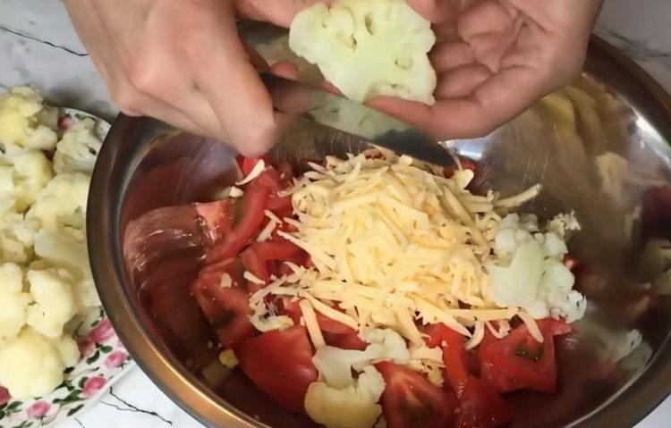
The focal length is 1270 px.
Please work out how wide the grated yellow cheese at (393, 247) is. Roughly is fine.
Answer: About 4in across.
how long is the thing, the chopped tomato at (522, 358)
Roughly is fine.
Answer: 2in end to end.
How broad is the chopped tomato at (522, 358)? Roughly is fine.
Answer: I'd estimate 1in.
Work out how far the tomato wedge at (224, 303) is from the camera's viewpoint. Roughly is fine.
Answer: The camera is 24in from the tomato wedge at (224, 303).
Tell me if the white cauliflower at (533, 272) is wider than 3.3in. Write 1 for yes and 0 for no.
Answer: 0
